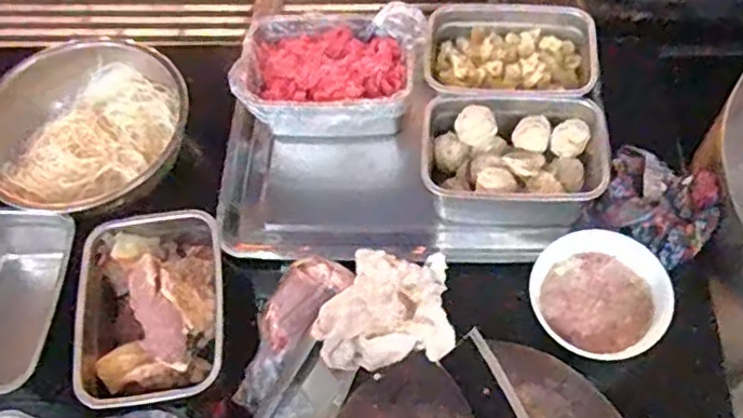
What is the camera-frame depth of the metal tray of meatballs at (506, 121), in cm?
81.5
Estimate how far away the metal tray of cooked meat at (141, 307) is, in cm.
71.5
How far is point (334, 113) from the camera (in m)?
0.831
